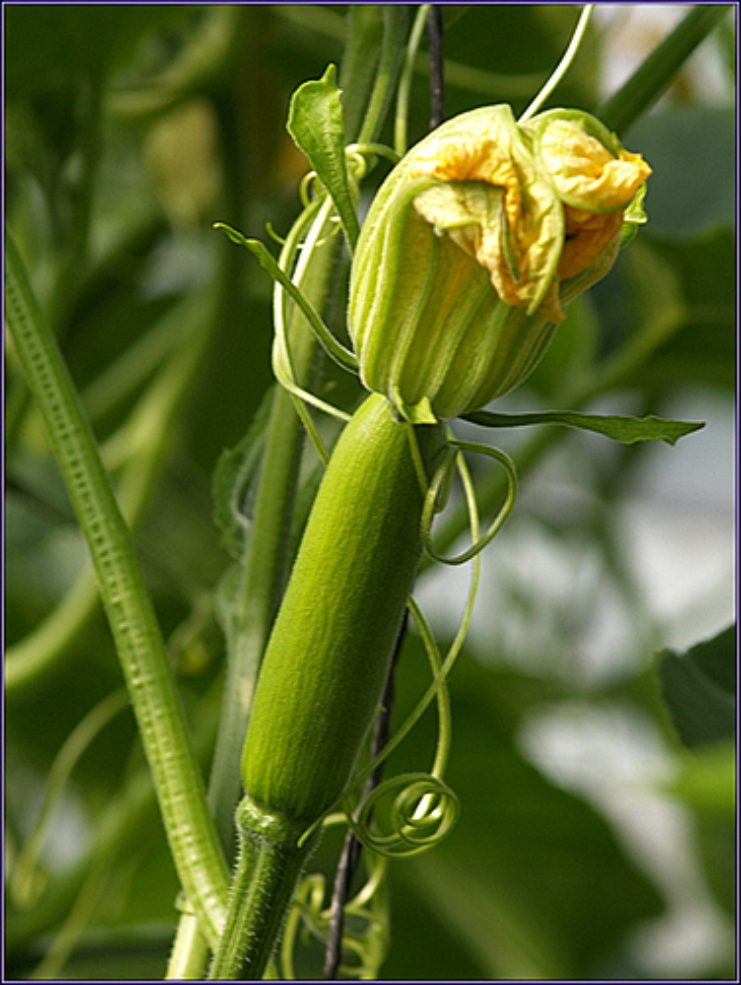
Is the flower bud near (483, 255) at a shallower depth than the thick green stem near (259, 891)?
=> yep
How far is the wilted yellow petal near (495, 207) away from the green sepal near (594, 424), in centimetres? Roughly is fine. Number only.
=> 6
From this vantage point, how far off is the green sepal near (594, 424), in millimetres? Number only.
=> 399
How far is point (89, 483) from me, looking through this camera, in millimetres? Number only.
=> 511
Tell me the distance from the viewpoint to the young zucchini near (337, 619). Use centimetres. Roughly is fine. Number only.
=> 40
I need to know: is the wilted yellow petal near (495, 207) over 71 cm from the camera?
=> nope
